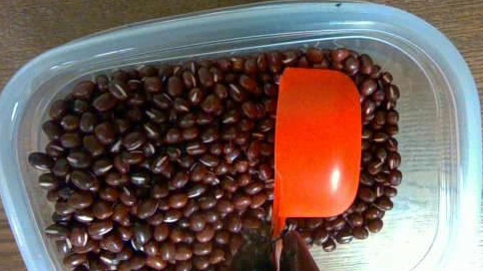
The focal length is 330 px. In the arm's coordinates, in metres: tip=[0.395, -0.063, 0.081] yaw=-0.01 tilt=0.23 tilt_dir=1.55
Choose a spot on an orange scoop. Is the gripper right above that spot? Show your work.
Orange scoop: pixel (316, 143)
Spot straight below the gripper: (278, 213)
Gap right in the image ≈ 0.013 m
Gap up in the image ≈ 0.026 m
Image right, in the arm's axes = (cos(yaw), sin(yaw)) = (cos(-0.01), sin(-0.01)) = (1.000, -0.010)
Image up, in the arm's axes = (-sin(yaw), cos(yaw)) = (0.010, 1.000)
Move = gap right × image right + gap up × image up = 0.013 × (1.000, -0.010) + 0.026 × (0.010, 1.000) = (0.013, 0.026) m
Target = tip + move = (0.395, -0.063) + (0.013, 0.026) = (0.408, -0.037) m
Distance to move = √(0.013² + 0.026²) = 0.029 m
Lined up (within 0.02 m)? 0.029 ≥ 0.02, so no
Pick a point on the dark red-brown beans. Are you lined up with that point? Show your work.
Dark red-brown beans: pixel (163, 178)
Spot straight below the gripper: (278, 213)
Gap right in the image ≈ -0.044 m
Gap up in the image ≈ 0.010 m
Image right, in the arm's axes = (cos(yaw), sin(yaw)) = (cos(-0.01), sin(-0.01)) = (1.000, -0.010)
Image up, in the arm's axes = (-sin(yaw), cos(yaw)) = (0.010, 1.000)
Move = gap right × image right + gap up × image up = -0.044 × (1.000, -0.010) + 0.010 × (0.010, 1.000) = (-0.044, 0.010) m
Target = tip + move = (0.395, -0.063) + (-0.044, 0.010) = (0.351, -0.053) m
Distance to move = √((-0.044)² + 0.010²) = 0.045 m
Lined up (within 0.02 m)? 0.045 ≥ 0.02, so no
